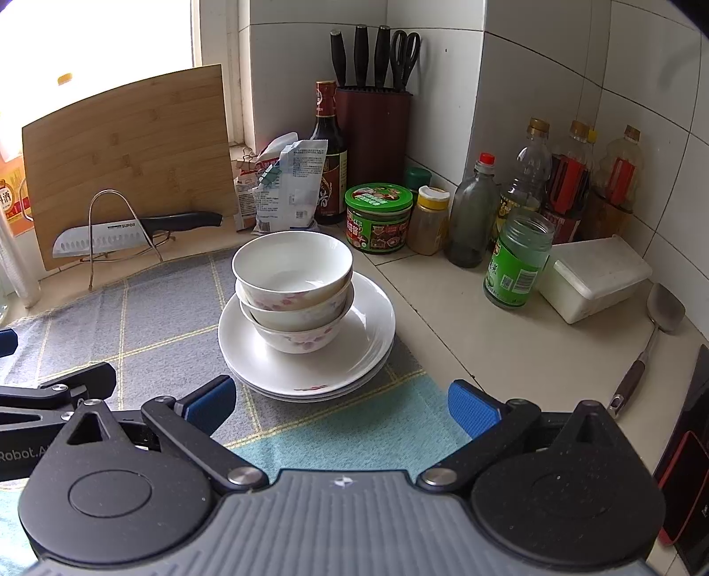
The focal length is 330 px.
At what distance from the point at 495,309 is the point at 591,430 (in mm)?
385

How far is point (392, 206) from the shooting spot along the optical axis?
44.8cm

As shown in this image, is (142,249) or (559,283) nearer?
(559,283)

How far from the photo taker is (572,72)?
339 millimetres

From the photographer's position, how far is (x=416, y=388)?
32.6cm

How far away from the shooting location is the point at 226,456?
2.44 inches

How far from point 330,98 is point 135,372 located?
1.515 feet

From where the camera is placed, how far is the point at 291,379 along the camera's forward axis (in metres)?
0.309

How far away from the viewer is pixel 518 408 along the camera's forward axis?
0.085 meters

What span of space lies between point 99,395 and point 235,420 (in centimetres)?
17.9

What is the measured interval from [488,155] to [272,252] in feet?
1.020

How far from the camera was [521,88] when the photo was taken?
0.355 metres

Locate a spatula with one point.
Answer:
[667,309]

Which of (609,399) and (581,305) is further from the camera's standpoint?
(581,305)

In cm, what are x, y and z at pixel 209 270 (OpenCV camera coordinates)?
(-19.9, -4.9, 46.3)

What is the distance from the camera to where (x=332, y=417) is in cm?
30.3

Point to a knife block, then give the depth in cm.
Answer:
[374,129], 48.6 cm

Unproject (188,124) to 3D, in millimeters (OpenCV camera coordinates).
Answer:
(-234, -270, 406)

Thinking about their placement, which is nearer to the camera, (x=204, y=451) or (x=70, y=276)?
(x=204, y=451)

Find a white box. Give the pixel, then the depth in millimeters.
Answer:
[594, 274], 364 millimeters

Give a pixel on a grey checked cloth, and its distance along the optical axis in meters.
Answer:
[146,328], 0.375 meters
